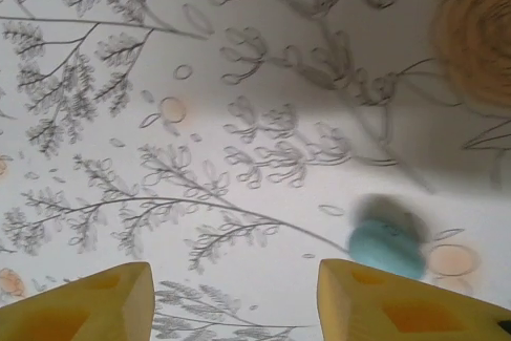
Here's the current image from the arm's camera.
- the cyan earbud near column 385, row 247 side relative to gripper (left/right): right
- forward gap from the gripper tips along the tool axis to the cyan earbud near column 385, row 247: 0.8 inches
